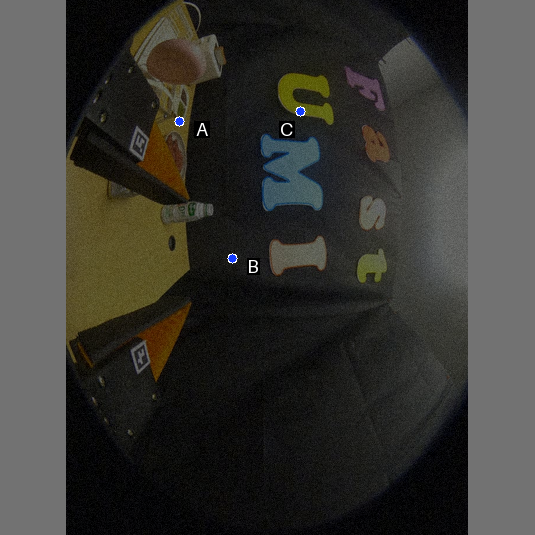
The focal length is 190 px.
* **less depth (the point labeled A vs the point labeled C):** the point labeled A
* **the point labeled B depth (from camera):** 83 centimetres
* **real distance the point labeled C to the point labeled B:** 79 centimetres
